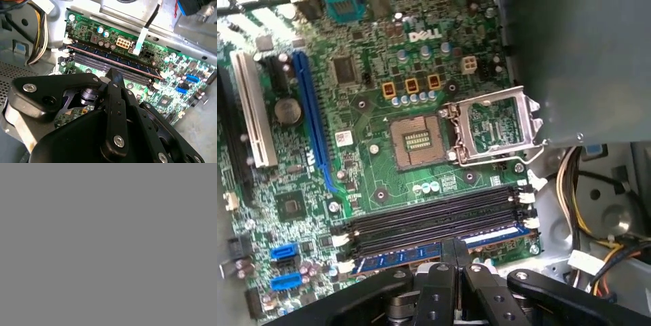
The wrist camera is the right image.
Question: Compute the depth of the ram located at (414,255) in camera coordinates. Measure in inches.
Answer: 8.0 in

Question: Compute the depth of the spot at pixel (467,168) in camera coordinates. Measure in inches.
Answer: 8.9 in

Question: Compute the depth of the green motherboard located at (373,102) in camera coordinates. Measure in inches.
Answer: 8.6 in

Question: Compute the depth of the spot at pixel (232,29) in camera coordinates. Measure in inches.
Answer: 8.2 in

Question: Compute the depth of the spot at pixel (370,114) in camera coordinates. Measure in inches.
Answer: 8.6 in

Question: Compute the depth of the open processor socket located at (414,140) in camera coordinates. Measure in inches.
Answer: 8.7 in

